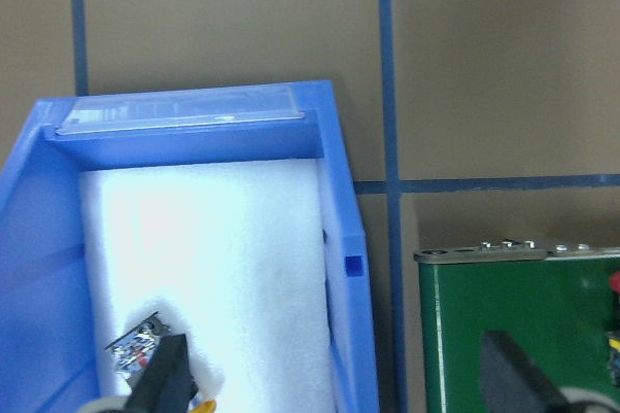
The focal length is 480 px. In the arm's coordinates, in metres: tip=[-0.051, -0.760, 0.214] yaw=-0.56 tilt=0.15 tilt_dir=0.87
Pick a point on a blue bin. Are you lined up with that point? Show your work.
Blue bin: at (28, 328)
Going straight down, the gripper lands at: (307, 262)
Error right in the picture ≈ -0.160 m
Error up in the picture ≈ -0.023 m
Picture right, in the arm's axes = (cos(yaw), sin(yaw)) = (cos(-0.56), sin(-0.56)) = (0.847, -0.531)
Picture up, in the arm's axes = (-sin(yaw), cos(yaw)) = (0.531, 0.847)
Move = error right · picture right + error up · picture up = -0.160 · (0.847, -0.531) + (-0.023) · (0.531, 0.847) = (-0.148, 0.065) m
Target = tip + move = (-0.051, -0.760) + (-0.148, 0.065) = (-0.199, -0.695) m
Length of the move = √((-0.148)² + 0.065²) = 0.162 m
Lined up (within 0.02 m)? 0.162 ≥ 0.02, so no
